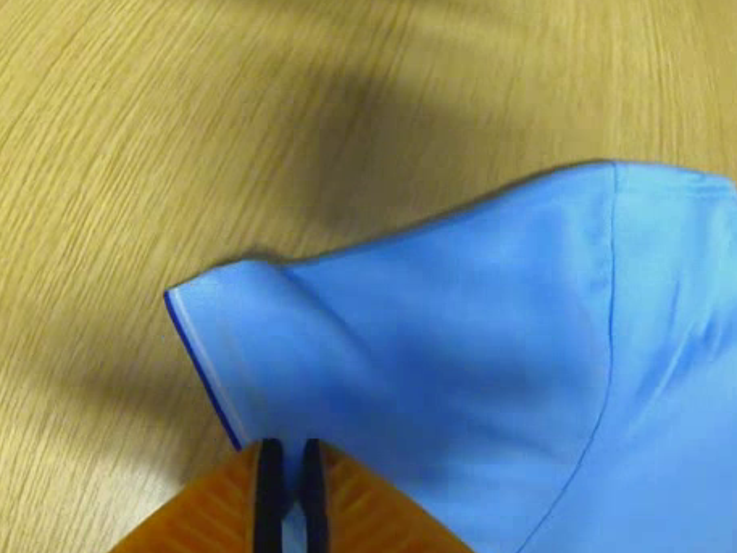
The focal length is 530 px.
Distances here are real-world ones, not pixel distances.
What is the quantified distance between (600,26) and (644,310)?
0.147m

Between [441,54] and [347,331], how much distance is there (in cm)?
12.3

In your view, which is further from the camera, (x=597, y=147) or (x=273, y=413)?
(x=597, y=147)

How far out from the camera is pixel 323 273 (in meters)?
0.149

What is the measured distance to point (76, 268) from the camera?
5.68 inches

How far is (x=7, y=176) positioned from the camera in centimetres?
14.4

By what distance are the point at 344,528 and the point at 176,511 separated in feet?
0.125

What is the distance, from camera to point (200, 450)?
142mm

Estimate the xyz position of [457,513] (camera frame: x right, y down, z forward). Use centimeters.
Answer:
(2.9, 8.2, 14.1)

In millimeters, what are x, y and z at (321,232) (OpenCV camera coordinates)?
(-14, -15, 159)

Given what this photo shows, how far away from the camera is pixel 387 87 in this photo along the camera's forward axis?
17.2 cm

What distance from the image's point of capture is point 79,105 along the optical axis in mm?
153

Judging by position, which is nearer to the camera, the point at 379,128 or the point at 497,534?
the point at 497,534

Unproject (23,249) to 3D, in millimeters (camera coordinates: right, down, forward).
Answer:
(-113, -10, 142)

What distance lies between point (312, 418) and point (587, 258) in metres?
0.103

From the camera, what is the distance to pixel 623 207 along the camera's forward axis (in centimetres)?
16.4

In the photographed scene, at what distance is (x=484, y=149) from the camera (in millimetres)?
174

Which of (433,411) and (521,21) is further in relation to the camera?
(521,21)

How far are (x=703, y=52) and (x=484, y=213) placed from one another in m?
0.191

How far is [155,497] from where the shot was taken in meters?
0.137

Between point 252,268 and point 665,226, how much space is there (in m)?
0.145
